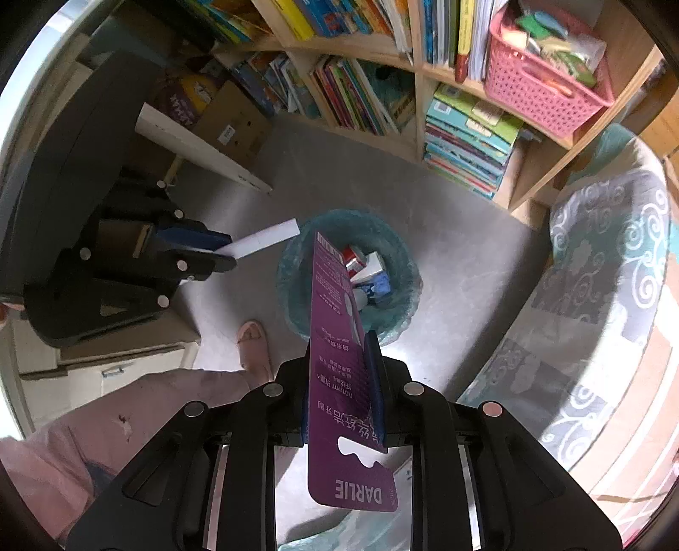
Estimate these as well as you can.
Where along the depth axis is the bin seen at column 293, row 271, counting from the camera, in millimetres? 478
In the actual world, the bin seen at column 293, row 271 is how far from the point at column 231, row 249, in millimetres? 307
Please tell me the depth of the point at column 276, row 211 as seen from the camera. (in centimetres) 76.8
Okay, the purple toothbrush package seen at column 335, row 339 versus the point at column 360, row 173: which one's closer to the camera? purple toothbrush package seen at column 335, row 339
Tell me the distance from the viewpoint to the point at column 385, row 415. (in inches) 2.8
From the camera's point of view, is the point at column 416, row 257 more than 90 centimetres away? no
